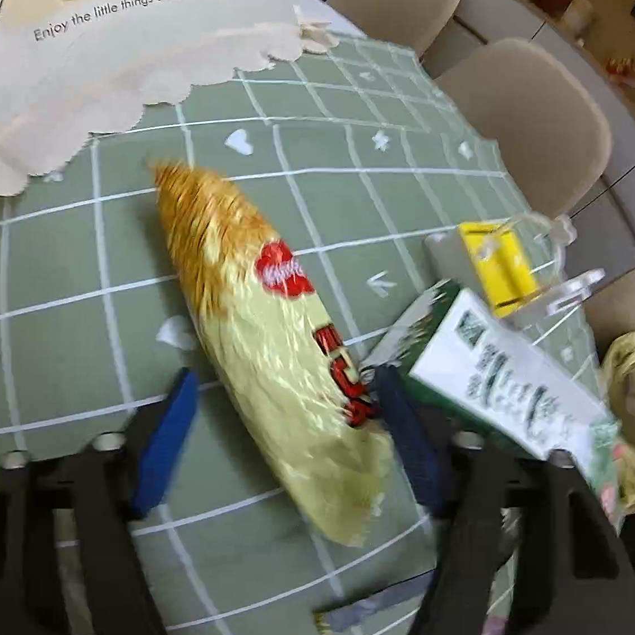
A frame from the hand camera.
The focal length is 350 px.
[request] I'd like to know the width of the yellow foil bag.
1. 19.0 cm 2. 4.3 cm 3. 40.0 cm 4. 9.1 cm
[reply] 2.
[request] Estimate depth: the yellow foil bag.
1. 10.8 cm 2. 5.7 cm 3. 20.7 cm
[reply] 1.
[request] What's the 3D distance the yellow foil bag near column 267, row 336 to the green-and-white carton near column 509, row 382?
1. 10.3 cm 2. 3.3 cm 3. 5.8 cm 4. 18.1 cm
[reply] 1.
